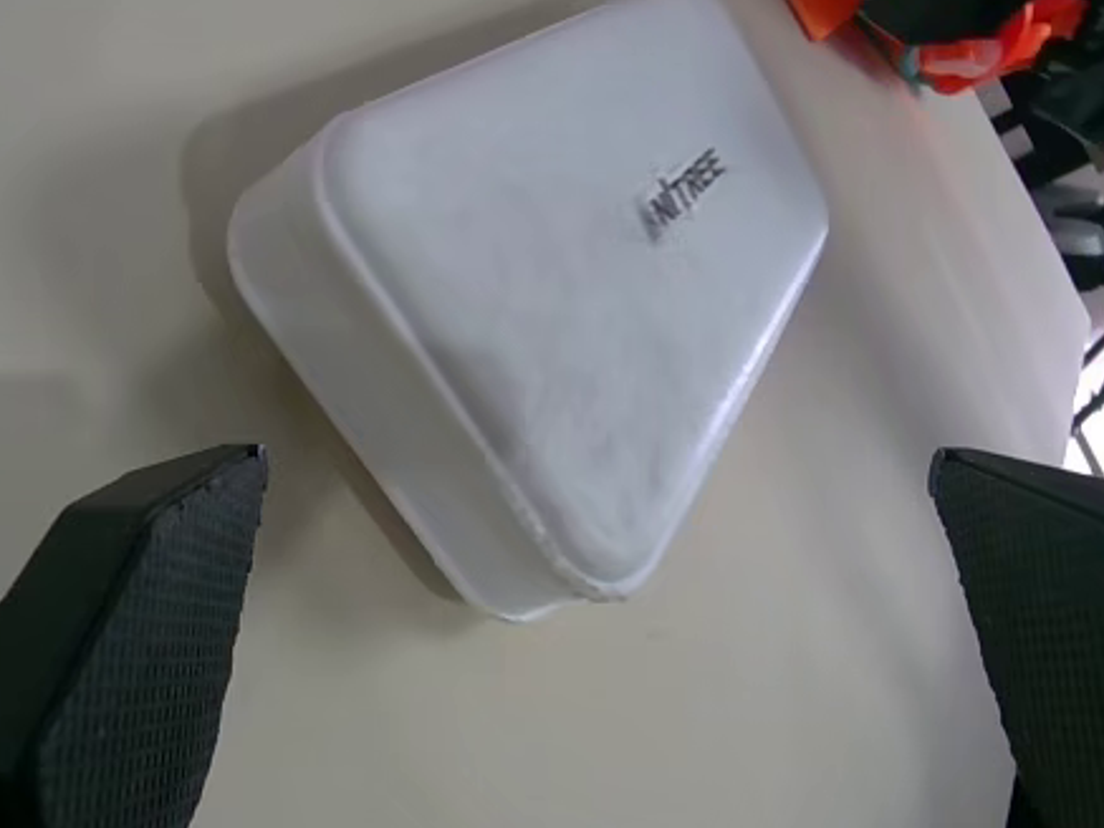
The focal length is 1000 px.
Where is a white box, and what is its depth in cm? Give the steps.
Position in the image: (534, 263)
Edges: (430, 80), (709, 465)
Apparent span = sqrt((709 - 430)**2 + (465 - 80)**2) = 475 px
Actual span ~ 7.2 cm
Depth = focal length * actual span / apparent span = 1000 * 7.2 / 475 = 15.2 cm
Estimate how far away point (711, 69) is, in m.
0.226
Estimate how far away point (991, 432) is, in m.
0.402
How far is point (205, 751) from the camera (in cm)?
8.6
